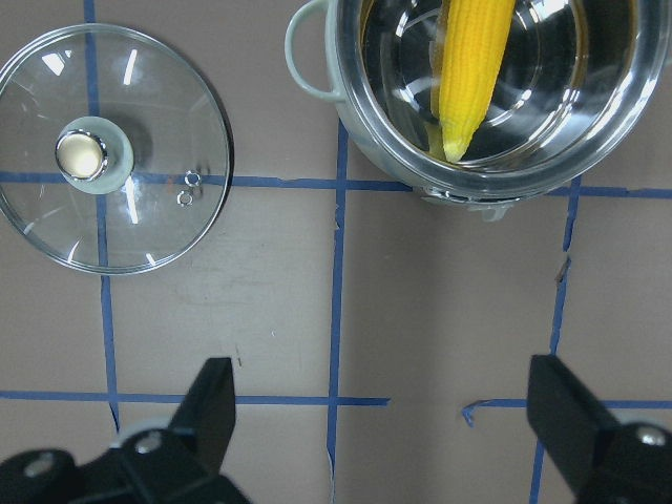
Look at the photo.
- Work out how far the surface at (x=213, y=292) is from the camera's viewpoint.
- 50.9 centimeters.
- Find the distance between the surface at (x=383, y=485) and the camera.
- 56.2 centimeters.
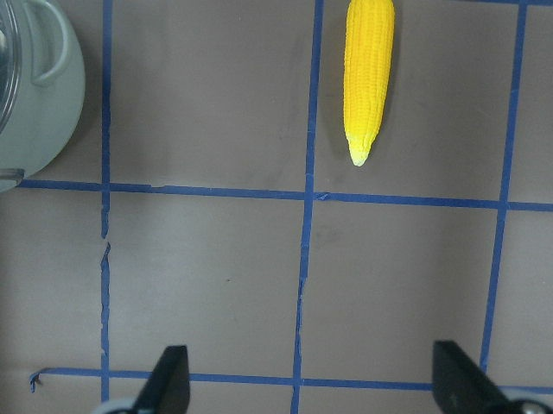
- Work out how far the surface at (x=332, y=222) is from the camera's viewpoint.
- 48.4 centimeters.
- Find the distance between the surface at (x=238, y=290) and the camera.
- 49.4 centimeters.
